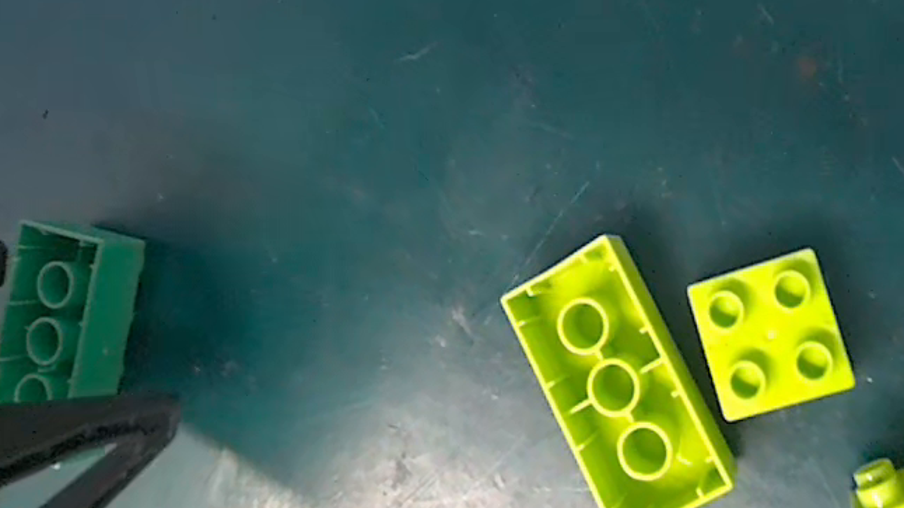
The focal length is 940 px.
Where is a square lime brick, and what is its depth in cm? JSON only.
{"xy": [768, 322], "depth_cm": 23.0}
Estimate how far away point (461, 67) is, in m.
0.28
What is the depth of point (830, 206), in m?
0.25
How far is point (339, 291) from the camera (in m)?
0.28
